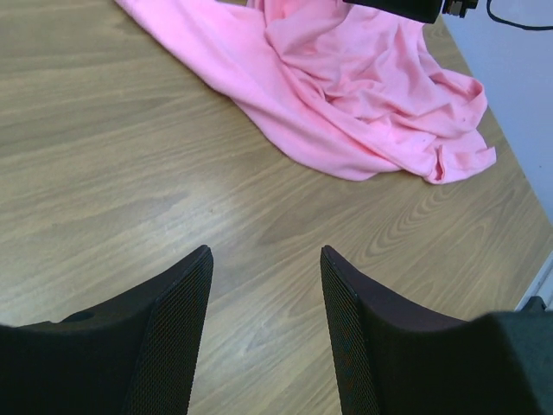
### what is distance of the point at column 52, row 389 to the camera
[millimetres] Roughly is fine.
51

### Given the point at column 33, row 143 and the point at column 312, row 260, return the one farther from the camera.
point at column 312, row 260

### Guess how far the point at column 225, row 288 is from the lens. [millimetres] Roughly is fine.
265

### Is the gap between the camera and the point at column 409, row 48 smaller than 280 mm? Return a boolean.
False

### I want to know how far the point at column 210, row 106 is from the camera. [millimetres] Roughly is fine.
301

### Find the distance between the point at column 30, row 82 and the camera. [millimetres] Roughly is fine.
234

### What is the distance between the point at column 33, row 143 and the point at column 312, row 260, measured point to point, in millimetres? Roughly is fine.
233

